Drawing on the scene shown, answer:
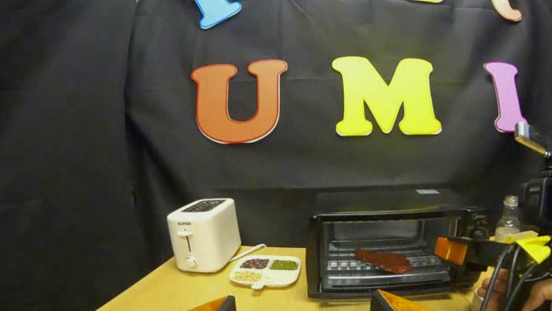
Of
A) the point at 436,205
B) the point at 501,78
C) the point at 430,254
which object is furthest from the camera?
the point at 501,78

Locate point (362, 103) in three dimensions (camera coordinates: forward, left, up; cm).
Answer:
(79.7, -25.3, 17.9)

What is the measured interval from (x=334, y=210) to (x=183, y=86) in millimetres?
667

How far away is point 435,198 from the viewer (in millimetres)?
486

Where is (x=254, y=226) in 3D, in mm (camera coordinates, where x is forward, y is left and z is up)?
(827, 67, -241)

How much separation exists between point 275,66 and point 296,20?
0.658 feet

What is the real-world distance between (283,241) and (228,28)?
80.2 centimetres

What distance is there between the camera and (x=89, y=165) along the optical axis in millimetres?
671

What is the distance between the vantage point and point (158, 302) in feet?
1.495

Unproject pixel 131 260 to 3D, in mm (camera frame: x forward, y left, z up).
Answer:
(770, 477, -370)

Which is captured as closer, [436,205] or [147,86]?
[436,205]

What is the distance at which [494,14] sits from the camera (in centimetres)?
70.1

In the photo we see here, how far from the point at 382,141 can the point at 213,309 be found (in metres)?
0.750

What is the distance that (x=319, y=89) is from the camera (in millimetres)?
821

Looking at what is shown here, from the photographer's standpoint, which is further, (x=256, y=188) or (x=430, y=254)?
(x=256, y=188)

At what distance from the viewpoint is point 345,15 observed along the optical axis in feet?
2.661

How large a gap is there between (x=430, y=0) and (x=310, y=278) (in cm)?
106.6

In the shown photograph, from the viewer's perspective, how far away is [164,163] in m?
0.856

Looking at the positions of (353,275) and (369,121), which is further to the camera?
(369,121)

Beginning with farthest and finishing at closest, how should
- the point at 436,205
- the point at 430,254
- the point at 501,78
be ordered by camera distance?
the point at 501,78 → the point at 430,254 → the point at 436,205

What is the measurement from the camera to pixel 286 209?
0.811 meters

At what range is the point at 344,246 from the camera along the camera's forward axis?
60.7 centimetres

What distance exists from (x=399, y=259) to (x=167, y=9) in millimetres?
1120
